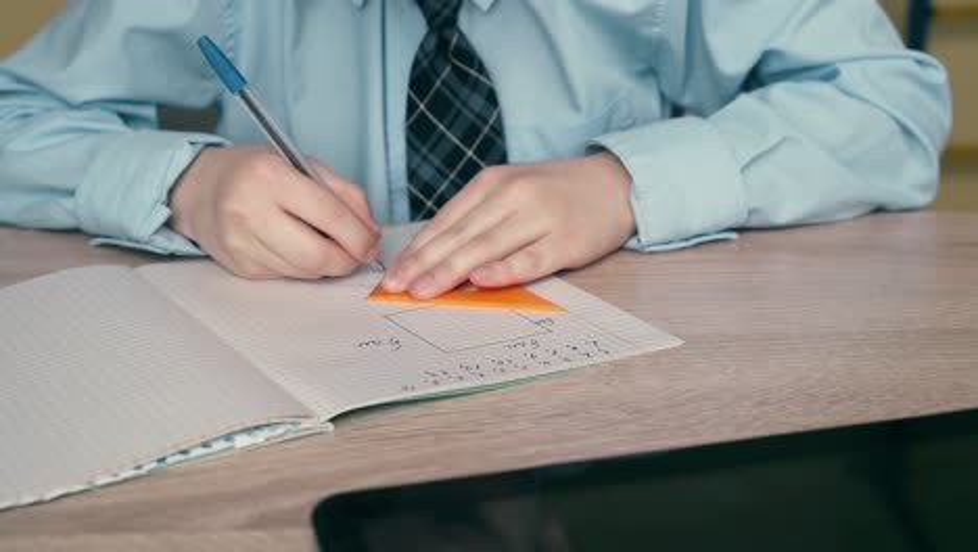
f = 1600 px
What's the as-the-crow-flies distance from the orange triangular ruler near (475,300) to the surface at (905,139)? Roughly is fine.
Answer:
0.33 m.
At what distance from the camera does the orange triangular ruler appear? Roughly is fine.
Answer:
0.71 m.
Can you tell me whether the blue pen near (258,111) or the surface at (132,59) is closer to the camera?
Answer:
The blue pen near (258,111).
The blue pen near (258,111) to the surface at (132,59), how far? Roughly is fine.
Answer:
0.20 m.
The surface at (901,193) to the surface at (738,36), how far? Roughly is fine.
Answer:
0.13 m.
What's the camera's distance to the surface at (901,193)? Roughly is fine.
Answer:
0.89 m.
